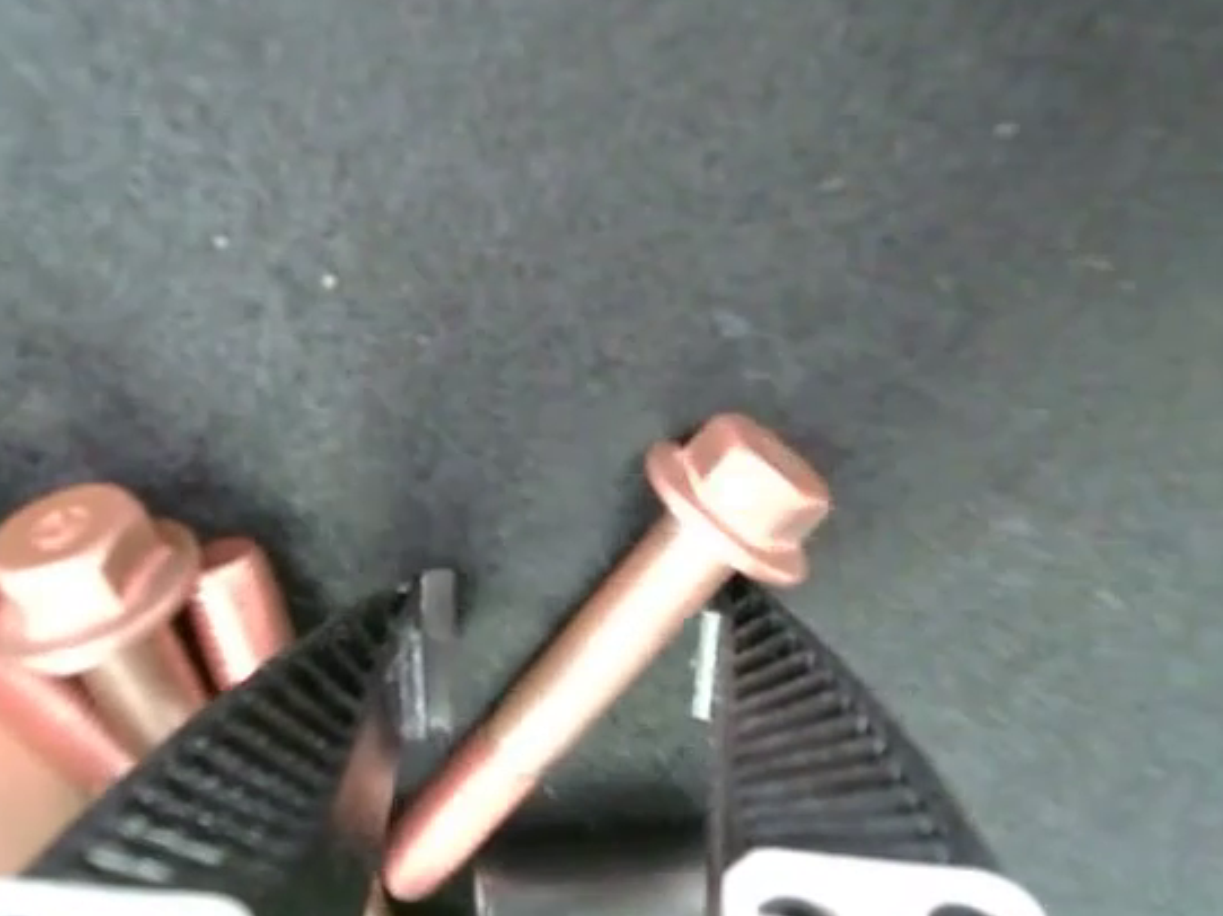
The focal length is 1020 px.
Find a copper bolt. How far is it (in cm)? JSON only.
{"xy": [91, 574], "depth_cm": 10.7}
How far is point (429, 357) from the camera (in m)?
0.117
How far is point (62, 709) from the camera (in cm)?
12.7
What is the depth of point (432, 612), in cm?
12.8
